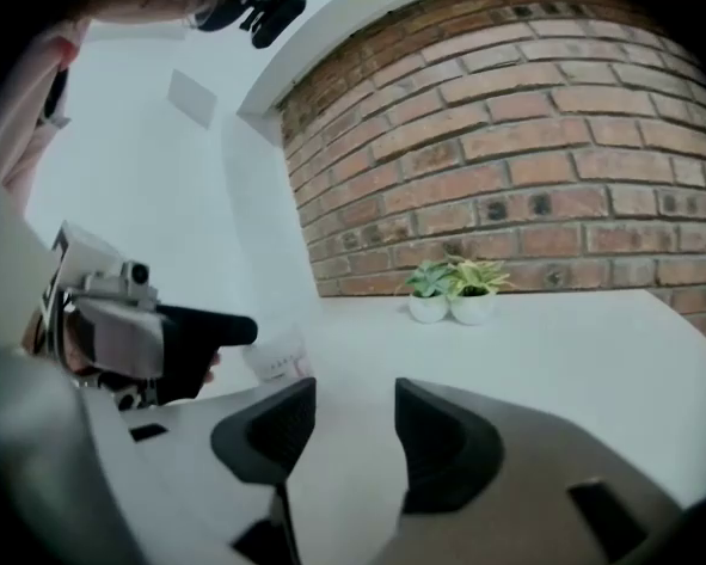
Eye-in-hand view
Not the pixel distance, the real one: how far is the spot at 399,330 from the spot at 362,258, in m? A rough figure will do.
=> 0.23
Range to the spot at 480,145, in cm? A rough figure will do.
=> 22
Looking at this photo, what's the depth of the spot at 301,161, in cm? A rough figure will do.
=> 48
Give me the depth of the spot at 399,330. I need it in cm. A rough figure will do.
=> 26
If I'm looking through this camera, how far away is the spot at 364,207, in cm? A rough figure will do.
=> 40
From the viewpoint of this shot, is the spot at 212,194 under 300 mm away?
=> nope
